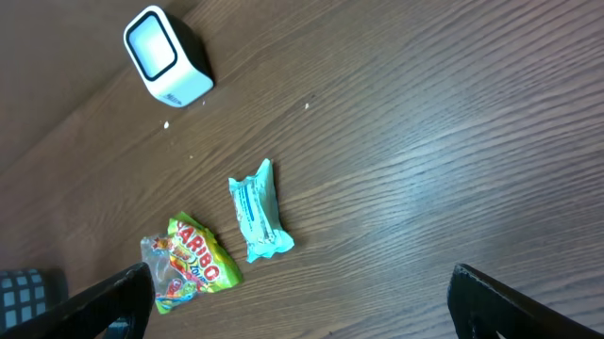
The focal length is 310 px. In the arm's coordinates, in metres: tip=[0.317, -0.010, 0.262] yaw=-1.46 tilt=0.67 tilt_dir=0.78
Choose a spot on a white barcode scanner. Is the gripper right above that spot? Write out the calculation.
White barcode scanner: pixel (164, 46)
Going straight down, the gripper lands at: (408, 218)
Offset right in the image ≈ -0.321 m
Offset up in the image ≈ 0.239 m
Image right, in the arm's axes = (cos(yaw), sin(yaw)) = (cos(-1.46), sin(-1.46)) = (0.111, -0.994)
Image up, in the arm's axes = (-sin(yaw), cos(yaw)) = (0.994, 0.111)
Move = offset right × image right + offset up × image up = -0.321 × (0.111, -0.994) + 0.239 × (0.994, 0.111) = (0.202, 0.346) m
New position = tip + move = (0.317, -0.010) + (0.202, 0.346) = (0.519, 0.336) m
Length of the move = √(0.202² + 0.346²) = 0.401 m
Lined up (within 0.02 m)? 0.401 ≥ 0.02, so no
